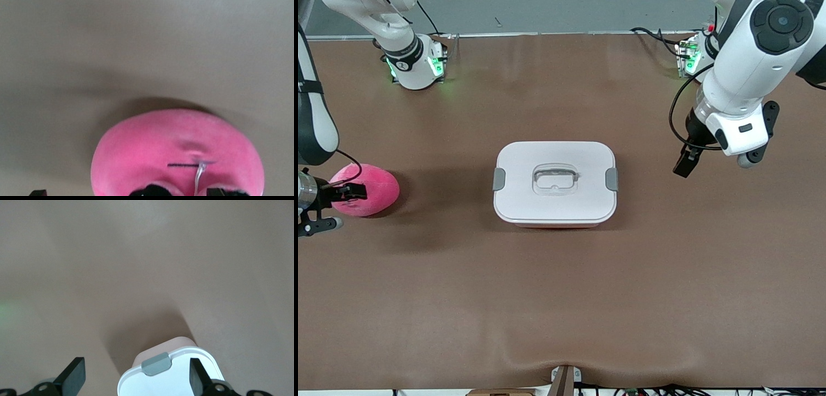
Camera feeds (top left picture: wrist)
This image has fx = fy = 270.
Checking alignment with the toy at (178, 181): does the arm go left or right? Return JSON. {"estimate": "right"}
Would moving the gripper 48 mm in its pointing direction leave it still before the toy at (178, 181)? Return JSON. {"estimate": true}
